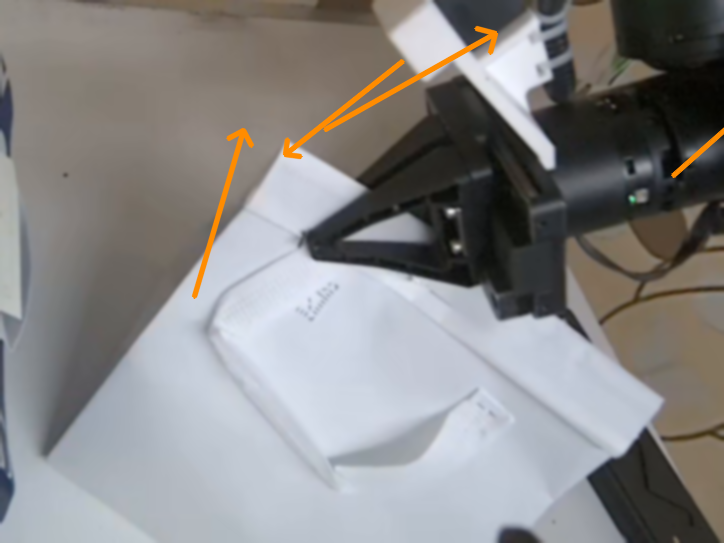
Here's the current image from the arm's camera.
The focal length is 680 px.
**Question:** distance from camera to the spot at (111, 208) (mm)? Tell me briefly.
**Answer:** That's 498 millimetres.

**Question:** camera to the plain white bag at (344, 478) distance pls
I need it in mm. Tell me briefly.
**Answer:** 353 millimetres from the camera.

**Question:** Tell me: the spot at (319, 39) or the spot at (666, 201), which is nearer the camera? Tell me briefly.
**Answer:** That would be the spot at (666, 201).

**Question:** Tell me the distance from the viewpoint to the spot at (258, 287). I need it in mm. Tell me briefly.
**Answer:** Looks like 303 millimetres.

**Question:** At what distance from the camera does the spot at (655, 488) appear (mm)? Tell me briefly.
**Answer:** Its depth is about 724 millimetres.

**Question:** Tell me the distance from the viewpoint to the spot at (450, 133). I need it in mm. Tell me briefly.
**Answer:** Somewhere near 274 millimetres.

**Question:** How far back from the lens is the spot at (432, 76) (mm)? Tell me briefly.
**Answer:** Its depth is about 248 millimetres.

